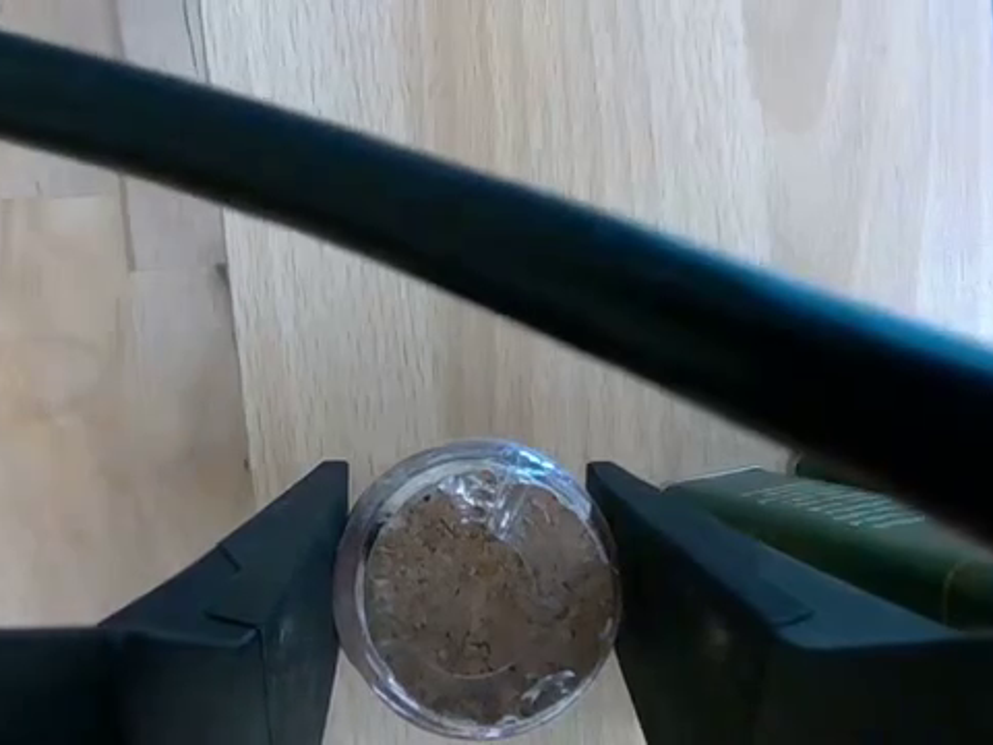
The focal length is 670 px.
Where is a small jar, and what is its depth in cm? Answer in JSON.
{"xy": [474, 561], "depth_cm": 8.3}
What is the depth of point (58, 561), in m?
0.173
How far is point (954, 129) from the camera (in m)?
0.165
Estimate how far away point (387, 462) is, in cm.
14.2
